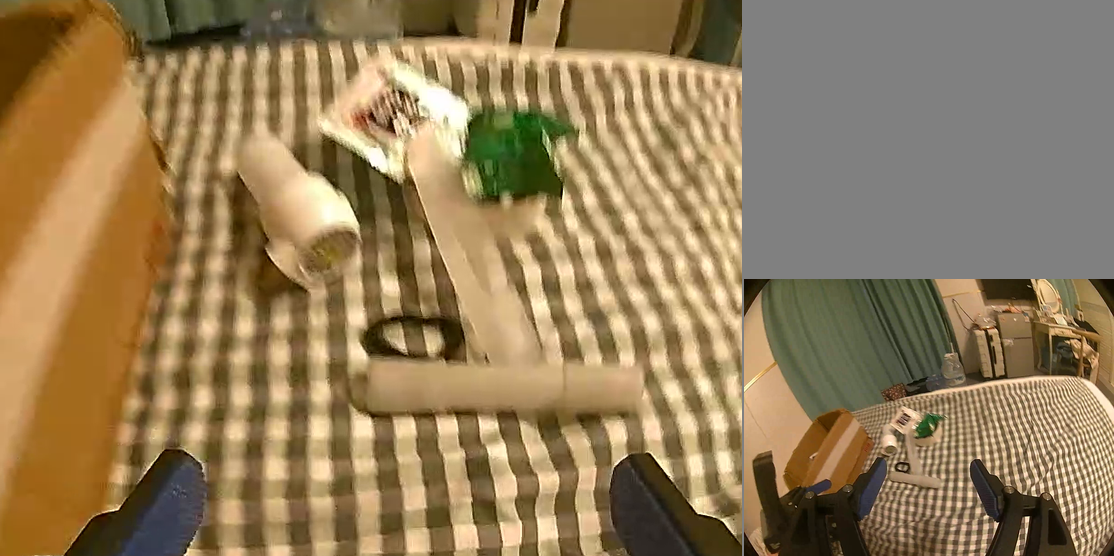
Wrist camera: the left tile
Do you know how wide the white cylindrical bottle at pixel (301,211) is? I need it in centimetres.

About 4.1 centimetres across.

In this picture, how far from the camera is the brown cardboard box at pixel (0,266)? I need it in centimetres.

Maybe 13.2 centimetres.

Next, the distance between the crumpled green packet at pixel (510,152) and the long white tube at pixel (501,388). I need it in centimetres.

About 12.2 centimetres apart.

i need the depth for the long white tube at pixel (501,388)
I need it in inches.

9.4 inches.

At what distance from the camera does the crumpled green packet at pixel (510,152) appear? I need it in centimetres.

I'd estimate 27.8 centimetres.

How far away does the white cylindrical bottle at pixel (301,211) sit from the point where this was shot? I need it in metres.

It's roughly 0.262 metres from the lens.

